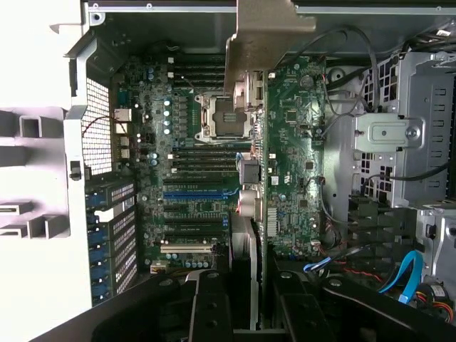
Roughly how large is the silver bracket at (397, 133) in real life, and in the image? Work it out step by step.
Physical size ≈ 8.6 cm
Endpoints: (354, 133), (422, 133)
Size in pixels = 422 - 354 = 68 px
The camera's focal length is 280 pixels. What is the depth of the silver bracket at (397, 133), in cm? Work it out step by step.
Distance = focal length × physical size / size in pixels = 280 × 8.6 / 68 = 35.4 cm
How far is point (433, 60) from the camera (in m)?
0.29
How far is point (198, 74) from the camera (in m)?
0.41
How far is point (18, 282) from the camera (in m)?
0.46
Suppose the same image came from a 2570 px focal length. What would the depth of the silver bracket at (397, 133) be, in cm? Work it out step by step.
Distance = focal length × physical size / size in pixels = 2570 × 8.6 / 68 = 325.0 cm
